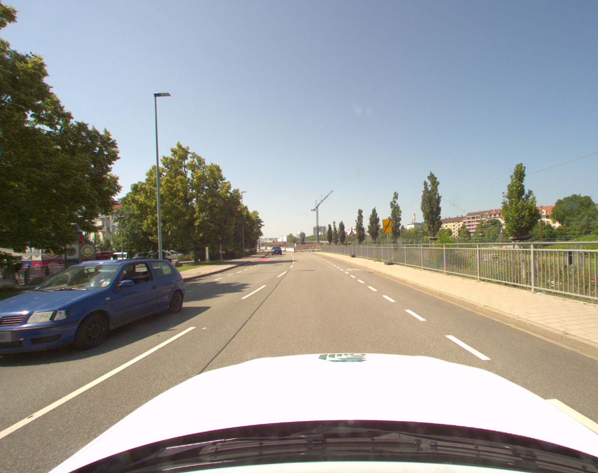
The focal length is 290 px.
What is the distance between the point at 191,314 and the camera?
7.10 m

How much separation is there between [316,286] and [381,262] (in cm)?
1217

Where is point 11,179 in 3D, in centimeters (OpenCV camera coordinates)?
(-860, -170, 1022)

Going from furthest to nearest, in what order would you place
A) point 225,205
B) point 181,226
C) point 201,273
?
point 225,205
point 181,226
point 201,273

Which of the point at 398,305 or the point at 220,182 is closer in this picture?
the point at 398,305

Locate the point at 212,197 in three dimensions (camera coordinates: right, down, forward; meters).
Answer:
(-7.77, -3.58, 28.74)

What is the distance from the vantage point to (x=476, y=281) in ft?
30.1

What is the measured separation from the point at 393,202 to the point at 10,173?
69.1 ft

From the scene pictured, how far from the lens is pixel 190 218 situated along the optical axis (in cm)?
2786

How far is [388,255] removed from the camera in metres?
20.4

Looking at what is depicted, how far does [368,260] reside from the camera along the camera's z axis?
23936 mm

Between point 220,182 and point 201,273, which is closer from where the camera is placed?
point 201,273

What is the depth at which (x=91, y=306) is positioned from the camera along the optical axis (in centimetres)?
525

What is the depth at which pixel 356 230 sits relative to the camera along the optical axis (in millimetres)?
37320

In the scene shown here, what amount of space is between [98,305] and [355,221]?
3393cm

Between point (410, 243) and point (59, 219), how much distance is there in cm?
1660

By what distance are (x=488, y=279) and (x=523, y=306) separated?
12.6ft

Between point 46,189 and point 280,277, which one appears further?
point 280,277

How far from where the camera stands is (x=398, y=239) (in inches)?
908

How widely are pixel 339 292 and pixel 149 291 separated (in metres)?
5.14

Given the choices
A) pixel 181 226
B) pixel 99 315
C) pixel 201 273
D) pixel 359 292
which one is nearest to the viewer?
pixel 99 315

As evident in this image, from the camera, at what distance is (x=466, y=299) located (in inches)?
260

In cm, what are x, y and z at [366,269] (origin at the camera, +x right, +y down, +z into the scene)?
(419, 197, 1714)
